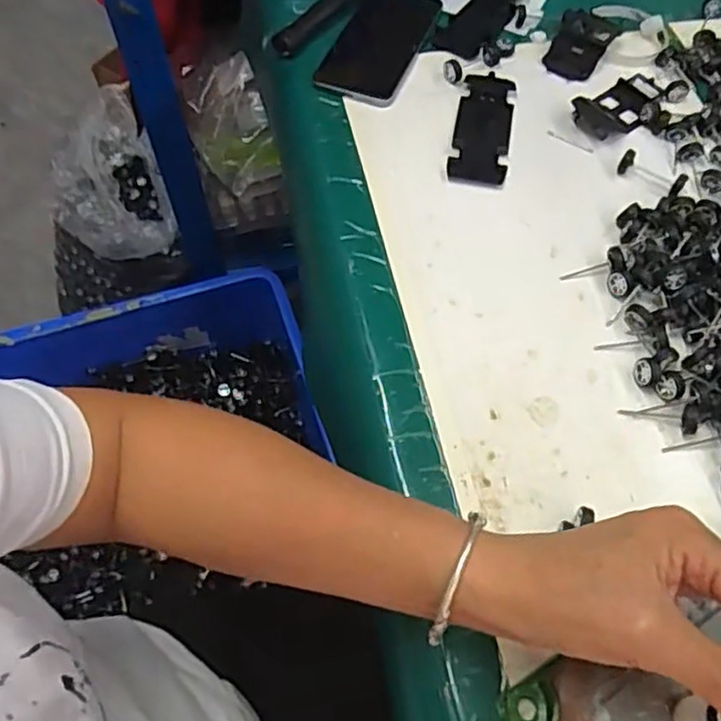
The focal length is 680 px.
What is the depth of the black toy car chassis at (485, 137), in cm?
57.5
